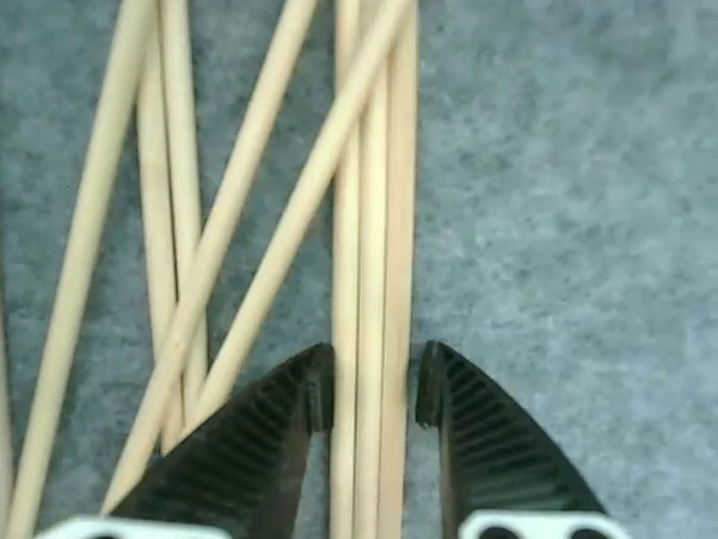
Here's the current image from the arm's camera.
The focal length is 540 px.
### How far does point (566,6) lie from the point of view of this shot?
It's about 4.9 inches away.

### From where this photo was taken, how far away is point (317,301)?
Looks like 5.5 inches.

### So how far away from us is point (652,400) in this picture?
I'd estimate 5.6 inches.

### Does point (124,196) fall at a range of less than 2 inches from the camera? Reply YES or NO.
NO

### Work out how far point (158,147) is from the camera's viewpoint.
Maybe 4.9 inches.

### Distance of point (241,383) from the lens?
Point (241,383) sits about 5.7 inches away.

### Compute the norm of the vector from point (566,6) to point (317,301).
That's roughly 3.7 inches.

